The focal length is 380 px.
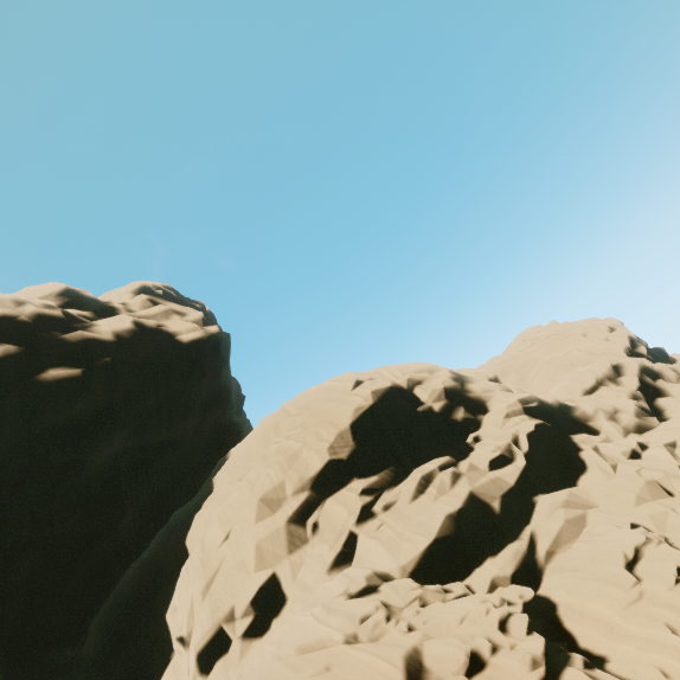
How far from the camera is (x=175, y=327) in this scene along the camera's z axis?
32.8 meters

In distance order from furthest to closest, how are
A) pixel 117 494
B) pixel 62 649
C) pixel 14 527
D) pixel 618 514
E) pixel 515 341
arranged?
pixel 515 341 > pixel 117 494 > pixel 14 527 > pixel 62 649 > pixel 618 514

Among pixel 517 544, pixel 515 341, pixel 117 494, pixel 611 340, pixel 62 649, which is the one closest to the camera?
pixel 517 544

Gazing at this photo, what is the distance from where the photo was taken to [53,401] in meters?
21.4

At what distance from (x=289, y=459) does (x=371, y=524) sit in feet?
13.4

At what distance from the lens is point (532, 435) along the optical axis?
17.9 meters

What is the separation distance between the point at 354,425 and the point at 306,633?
8.08 m

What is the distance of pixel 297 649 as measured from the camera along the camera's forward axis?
8045 millimetres

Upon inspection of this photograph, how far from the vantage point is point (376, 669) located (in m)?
6.99

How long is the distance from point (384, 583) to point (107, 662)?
1249cm

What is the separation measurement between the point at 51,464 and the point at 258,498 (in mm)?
14244

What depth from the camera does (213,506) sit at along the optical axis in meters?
17.5

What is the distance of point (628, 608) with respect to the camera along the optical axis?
9294 millimetres

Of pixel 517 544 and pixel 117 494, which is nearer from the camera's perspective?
pixel 517 544

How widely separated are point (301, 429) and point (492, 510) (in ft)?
27.5

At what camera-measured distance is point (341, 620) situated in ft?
29.3

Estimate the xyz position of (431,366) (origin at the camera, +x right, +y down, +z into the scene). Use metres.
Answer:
(5.50, 1.67, 22.54)

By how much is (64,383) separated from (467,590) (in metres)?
23.2

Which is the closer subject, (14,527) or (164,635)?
(164,635)

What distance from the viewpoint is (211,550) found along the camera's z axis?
13.7 meters

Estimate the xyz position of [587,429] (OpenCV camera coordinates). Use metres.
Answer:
(13.54, 4.97, 20.54)

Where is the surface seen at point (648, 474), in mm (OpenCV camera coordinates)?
(13713, 6027, 16573)

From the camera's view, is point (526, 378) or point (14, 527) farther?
point (526, 378)
